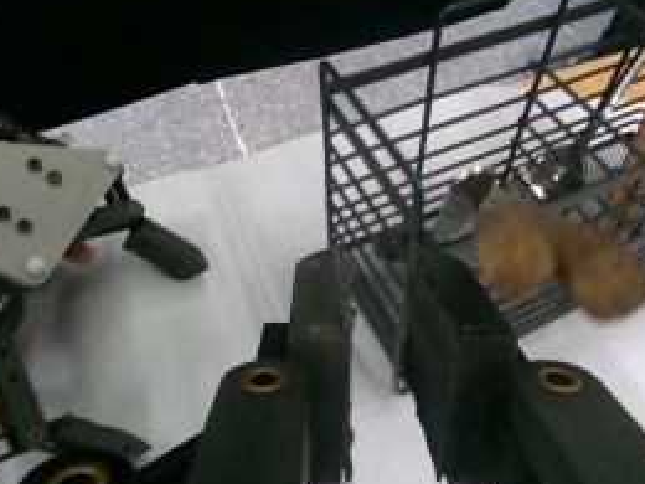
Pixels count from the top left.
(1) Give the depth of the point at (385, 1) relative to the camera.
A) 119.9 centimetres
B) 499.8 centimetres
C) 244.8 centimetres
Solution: A) 119.9 centimetres
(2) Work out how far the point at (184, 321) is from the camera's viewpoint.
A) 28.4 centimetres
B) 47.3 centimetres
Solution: A) 28.4 centimetres
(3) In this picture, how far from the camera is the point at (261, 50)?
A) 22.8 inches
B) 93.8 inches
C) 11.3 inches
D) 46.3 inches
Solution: D) 46.3 inches
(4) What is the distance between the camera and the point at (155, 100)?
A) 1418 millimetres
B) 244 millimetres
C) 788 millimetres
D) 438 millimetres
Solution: A) 1418 millimetres
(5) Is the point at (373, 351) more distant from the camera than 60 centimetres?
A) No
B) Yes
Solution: A) No
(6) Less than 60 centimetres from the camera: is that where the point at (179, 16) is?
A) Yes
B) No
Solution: B) No
